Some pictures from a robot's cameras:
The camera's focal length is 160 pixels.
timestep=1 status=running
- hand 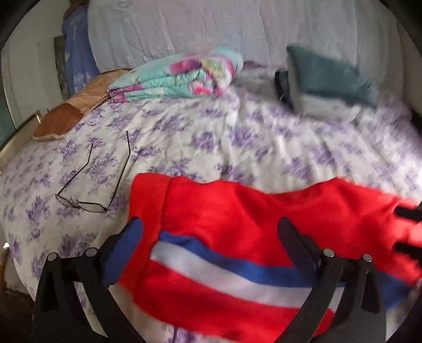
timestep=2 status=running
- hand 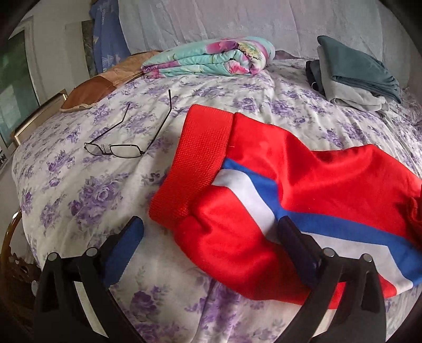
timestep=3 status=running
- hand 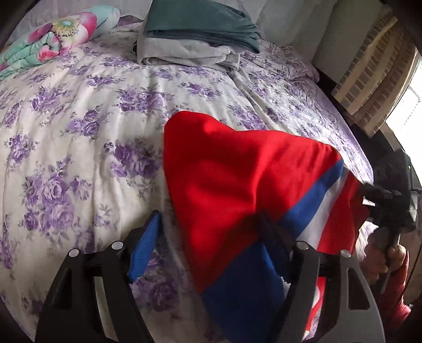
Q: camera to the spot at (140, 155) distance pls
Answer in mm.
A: 131 mm
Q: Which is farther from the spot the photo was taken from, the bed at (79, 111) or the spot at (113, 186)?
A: The bed at (79, 111)
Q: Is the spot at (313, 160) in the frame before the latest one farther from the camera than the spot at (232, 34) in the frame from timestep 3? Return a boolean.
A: False
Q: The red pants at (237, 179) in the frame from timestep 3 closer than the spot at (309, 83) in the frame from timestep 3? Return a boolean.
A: True
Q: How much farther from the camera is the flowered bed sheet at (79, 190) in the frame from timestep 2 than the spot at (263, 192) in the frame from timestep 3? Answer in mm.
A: 23 mm
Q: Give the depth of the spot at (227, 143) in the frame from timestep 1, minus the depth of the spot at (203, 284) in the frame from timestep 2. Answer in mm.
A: 160 mm
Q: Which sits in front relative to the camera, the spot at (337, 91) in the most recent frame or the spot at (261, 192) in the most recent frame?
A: The spot at (261, 192) in the most recent frame
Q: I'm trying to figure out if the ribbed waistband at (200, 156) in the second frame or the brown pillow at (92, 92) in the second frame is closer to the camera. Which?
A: The ribbed waistband
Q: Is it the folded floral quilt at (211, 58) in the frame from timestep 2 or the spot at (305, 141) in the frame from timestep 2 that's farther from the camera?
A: The folded floral quilt at (211, 58) in the frame from timestep 2
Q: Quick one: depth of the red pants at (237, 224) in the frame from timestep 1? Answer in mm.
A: 130 mm
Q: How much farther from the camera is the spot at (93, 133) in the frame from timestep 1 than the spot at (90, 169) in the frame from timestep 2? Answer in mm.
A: 151 mm
